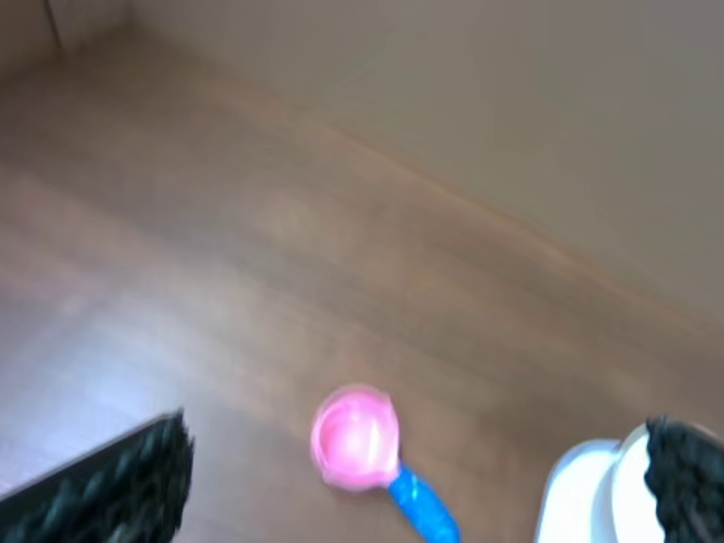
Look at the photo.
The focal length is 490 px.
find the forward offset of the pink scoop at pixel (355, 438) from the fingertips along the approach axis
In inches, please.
Still 10.0 inches.
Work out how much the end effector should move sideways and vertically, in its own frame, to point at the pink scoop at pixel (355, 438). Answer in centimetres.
Shift 6.5 centimetres left and 25.1 centimetres down.
